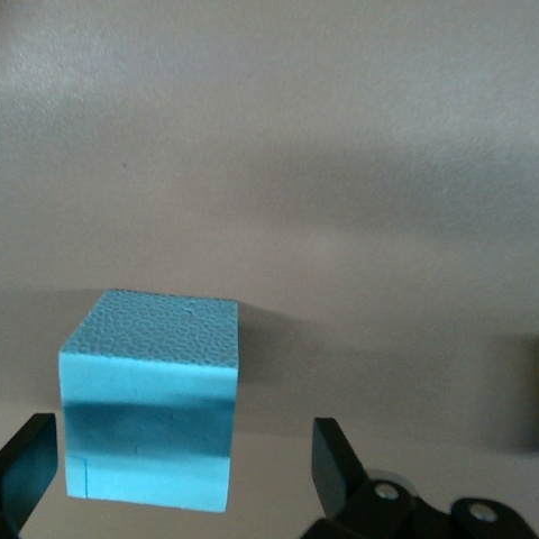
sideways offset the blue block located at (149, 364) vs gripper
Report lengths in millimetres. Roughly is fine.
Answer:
Left by 9 millimeters
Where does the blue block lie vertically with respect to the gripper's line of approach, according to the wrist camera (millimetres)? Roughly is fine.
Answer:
Up by 37 millimeters
